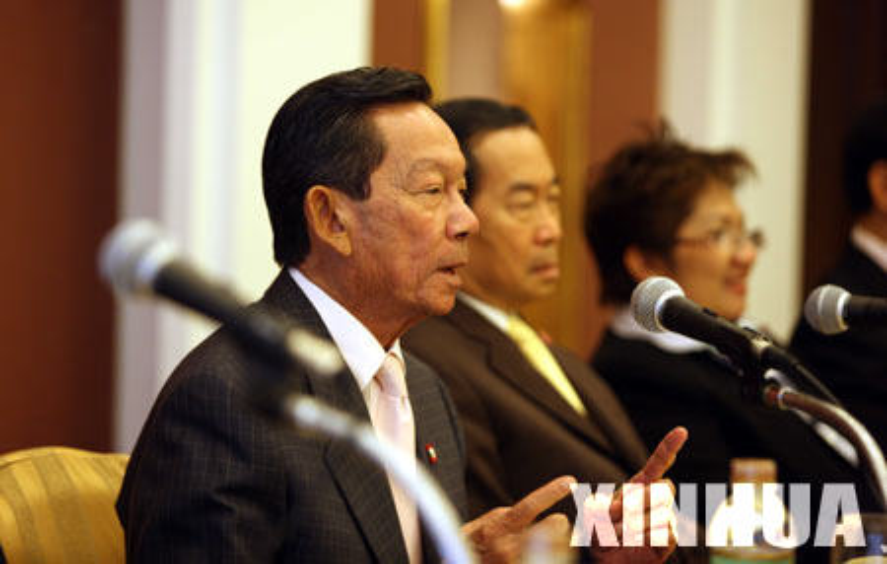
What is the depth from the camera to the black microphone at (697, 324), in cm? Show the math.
Edges: (648, 278), (811, 378)
Physical size across the view ~ 16.8 cm
Size in pixels = sqrt((811 - 648)**2 + (378 - 278)**2) = 191 px
Focal length ~ 4030 px
Depth = focal length * physical size / size in pixels = 4030 * 16.8 / 191 = 354.5 cm
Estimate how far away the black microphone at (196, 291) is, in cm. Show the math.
Edges: (113, 228), (327, 375)
Physical size across the view ~ 20.1 cm
Size in pixels = sqrt((327 - 113)**2 + (375 - 228)**2) = 260 px
Depth = focal length * physical size / size in pixels = 4030 * 20.1 / 260 = 311.6 cm
